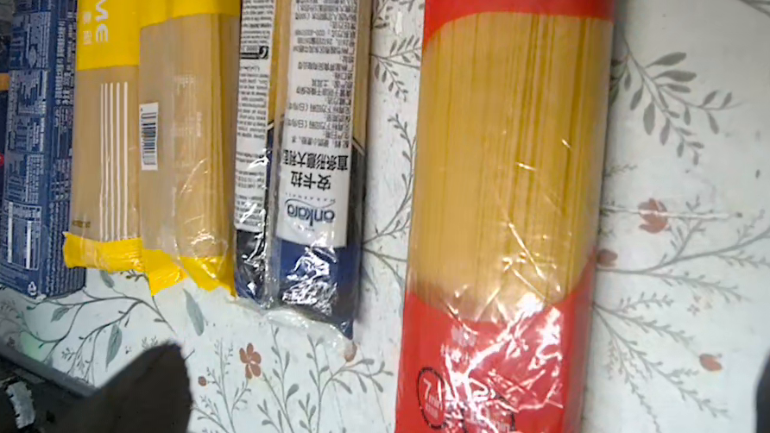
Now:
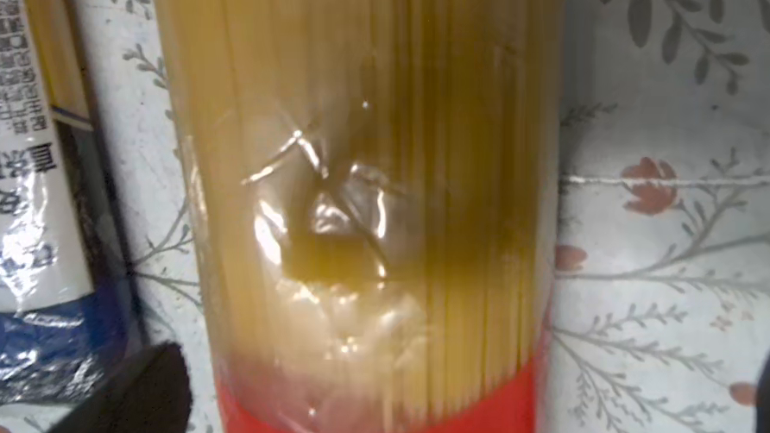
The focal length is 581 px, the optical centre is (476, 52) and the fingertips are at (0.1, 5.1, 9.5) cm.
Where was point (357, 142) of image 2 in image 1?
[500, 166]
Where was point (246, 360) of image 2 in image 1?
[426, 283]
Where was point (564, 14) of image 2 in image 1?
[609, 113]
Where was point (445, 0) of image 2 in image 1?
[547, 97]
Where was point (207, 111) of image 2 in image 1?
[432, 145]
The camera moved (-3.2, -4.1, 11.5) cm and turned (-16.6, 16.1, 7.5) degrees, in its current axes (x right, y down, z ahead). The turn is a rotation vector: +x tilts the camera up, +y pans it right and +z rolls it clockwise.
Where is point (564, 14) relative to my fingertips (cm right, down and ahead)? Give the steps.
Match in image 1: (609, 113)
Lens distortion: small
Corrected for the turn = (609, 113) rotated by (16.6, -16.1, -7.5) degrees = (439, -64)
Parallax in x = 439 − 564 = -125 px
Pixels from centre = 439 − 476 = -37 px
Depth = (focal length × move right − pixels from centre × move ahead) ÷ parallax = (581 × (-3.2) − (-37) × 11.5) ÷ (-125) = (-1859.2 − (-425.5)) ÷ (-125) = -1433.7 ÷ (-125) = 11.5 cm
Right of the camera = (x − centre x) × depth ÷ focal length = (564 − 476) × 11.5 ÷ 581 = 1.7 cm
Down from the camera = (y − centre y) × depth ÷ focal length = (14 − 52) × 11.5 ÷ 581 = -0.8 cm
Offset = (right, down, depth) − fingertips = (1.7, -0.8, 11.5) − (0.1, 5.1, 9.5) = (1.6, -5.9, 2.0) cm
Is that point where the fingertips would close? no
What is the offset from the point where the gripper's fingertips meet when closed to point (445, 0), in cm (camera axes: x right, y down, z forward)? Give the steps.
Match in image 1: (547, 97)
Lens distortion: small, but non-square pixels can throw off triangulation
Depth by eye ≈ 9.7 cm
Right of the camera = (x − centre x) × depth ÷ focal length = (445 − 476) × 9.7 ÷ 581 = -0.5 cm
Down from the camera = (y − centre y) × depth ÷ focal length = (0 − 52) × 9.7 ÷ 581 = -0.9 cm
Offset = (right, down, depth) − fingertips = (-0.5, -0.9, 9.7) − (0.1, 5.1, 9.5) = (-0.6, -6.0, 0.2) cm
Is that point where the fingertips would close? no
